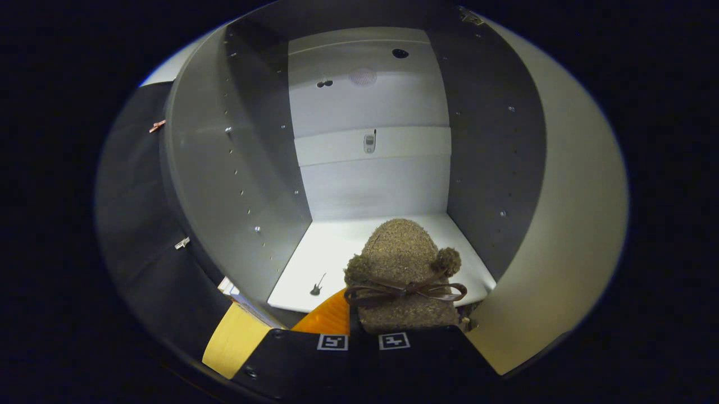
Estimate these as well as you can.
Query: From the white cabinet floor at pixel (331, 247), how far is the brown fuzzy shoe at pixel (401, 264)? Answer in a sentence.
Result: The brown fuzzy shoe at pixel (401, 264) lies at a distance from the white cabinet floor at pixel (331, 247) of about 24.2 centimetres.
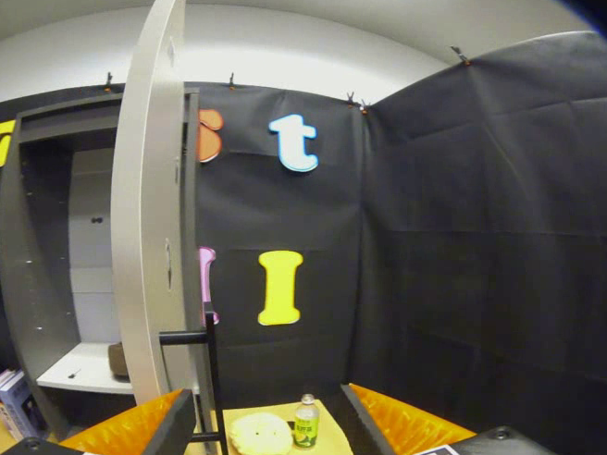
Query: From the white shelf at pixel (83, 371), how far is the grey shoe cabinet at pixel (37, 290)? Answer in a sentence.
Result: The grey shoe cabinet at pixel (37, 290) lies at a distance from the white shelf at pixel (83, 371) of about 21.4 centimetres.
